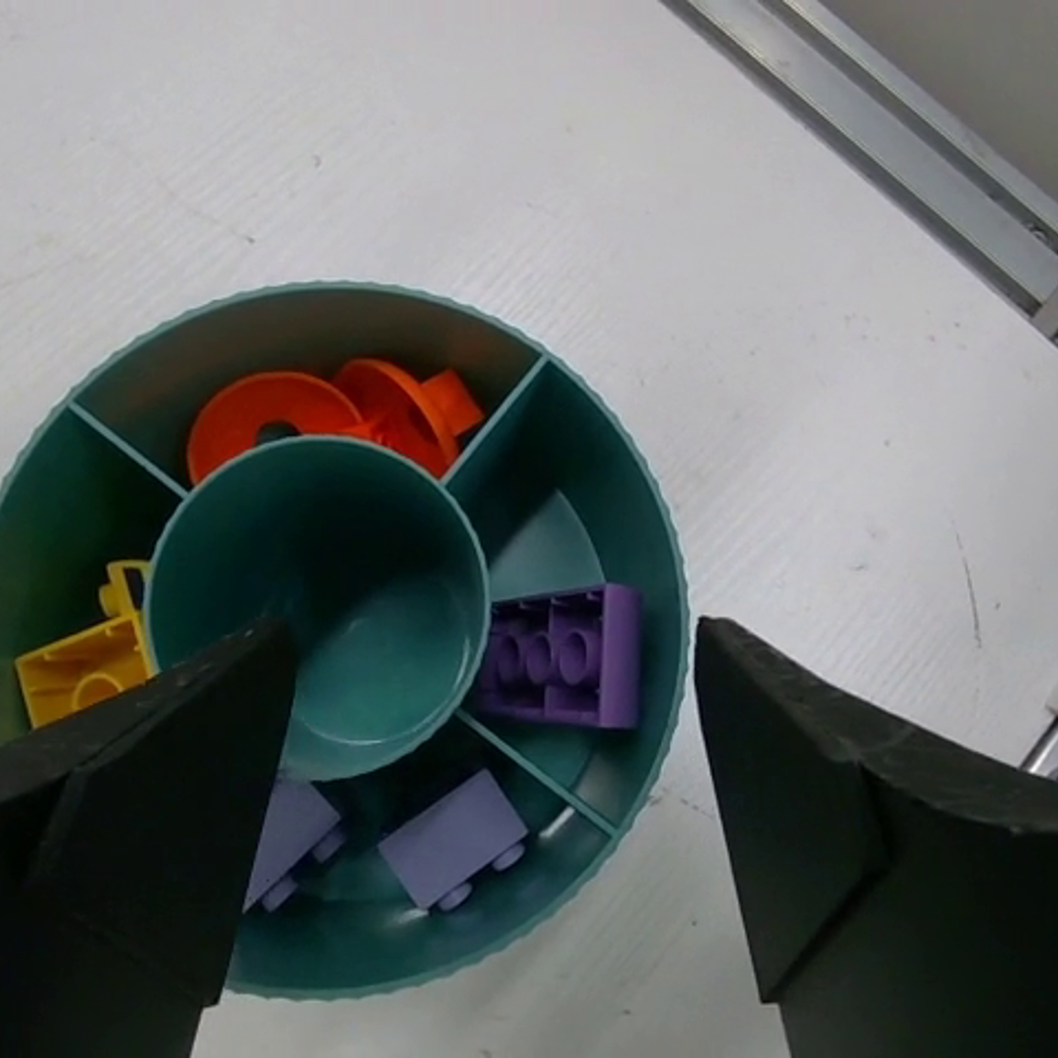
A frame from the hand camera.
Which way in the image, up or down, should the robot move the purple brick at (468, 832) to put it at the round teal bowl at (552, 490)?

up

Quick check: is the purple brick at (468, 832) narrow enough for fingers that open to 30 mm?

yes

